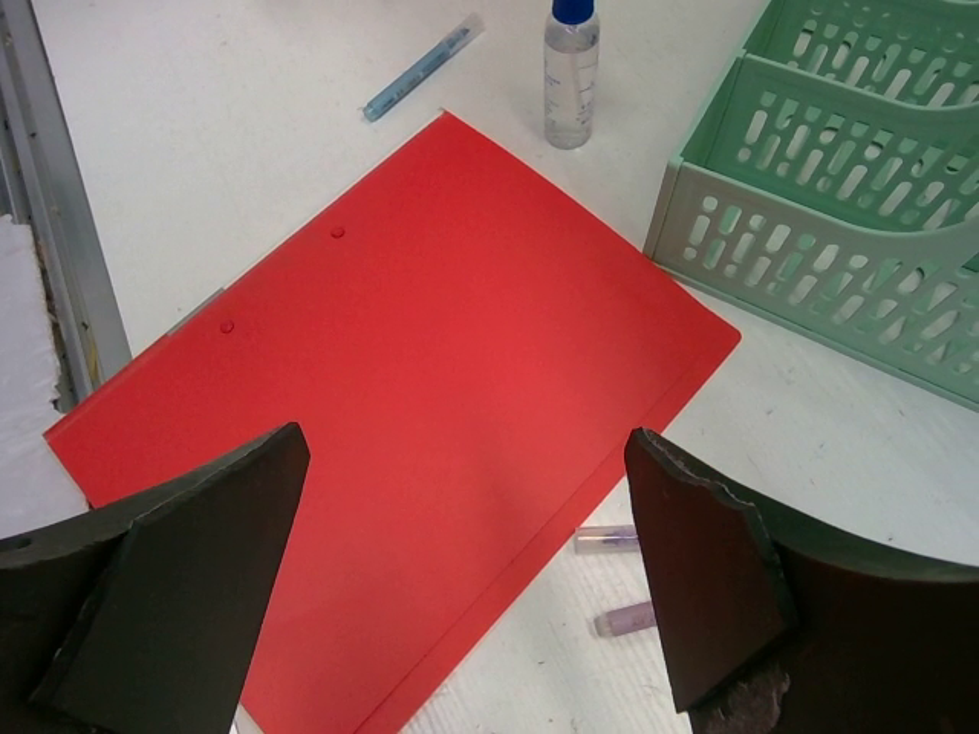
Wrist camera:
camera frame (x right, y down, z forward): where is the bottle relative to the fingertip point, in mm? (56, -176, 238)
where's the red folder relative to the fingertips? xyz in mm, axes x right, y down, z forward (-7, -35, 191)
